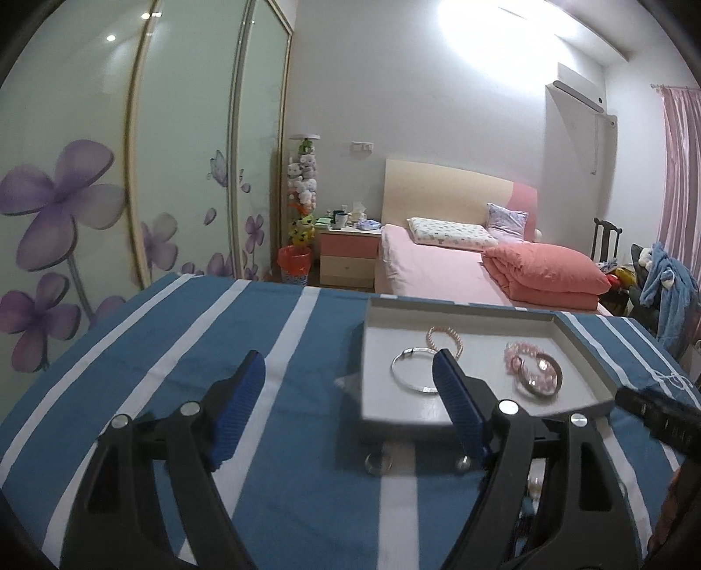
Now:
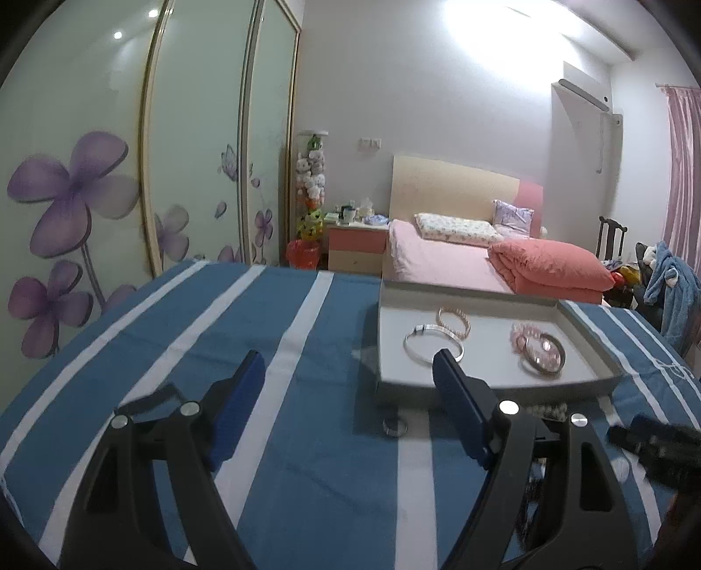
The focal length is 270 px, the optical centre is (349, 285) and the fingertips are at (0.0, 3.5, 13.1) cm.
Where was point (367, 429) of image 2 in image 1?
[349, 466]
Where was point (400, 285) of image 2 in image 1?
[388, 302]
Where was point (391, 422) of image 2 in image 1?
[375, 458]
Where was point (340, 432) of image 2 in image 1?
[321, 468]
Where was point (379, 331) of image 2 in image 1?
[363, 357]
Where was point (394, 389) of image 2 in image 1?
[377, 424]
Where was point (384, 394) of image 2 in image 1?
[367, 428]
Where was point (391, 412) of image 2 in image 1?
[375, 447]
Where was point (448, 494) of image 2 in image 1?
[432, 533]
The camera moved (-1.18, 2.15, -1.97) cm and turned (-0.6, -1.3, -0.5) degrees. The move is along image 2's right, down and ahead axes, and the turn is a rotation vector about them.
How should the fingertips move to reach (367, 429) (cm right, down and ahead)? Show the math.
Match in image 1: (349, 466)
Lens distortion: too large to triangulate
Depth by eye ≈ 19.8 cm
Right of the camera ≈ 1.5 cm
Down from the camera ≈ 11.8 cm
Offset = (right, down, depth) - fingertips = (1.5, 11.8, 19.8) - (0.0, 3.5, 13.1) = (1.5, 8.3, 6.7) cm
Between the fingers? no
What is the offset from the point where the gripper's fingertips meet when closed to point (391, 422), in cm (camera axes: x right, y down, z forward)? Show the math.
Match in image 1: (375, 458)
Lens distortion: too large to triangulate
Depth by eye ≈ 20.5 cm
Right of the camera ≈ 3.5 cm
Down from the camera ≈ 11.5 cm
Offset = (right, down, depth) - fingertips = (3.5, 11.5, 20.5) - (0.0, 3.5, 13.1) = (3.5, 8.0, 7.4) cm
Between the fingers? no
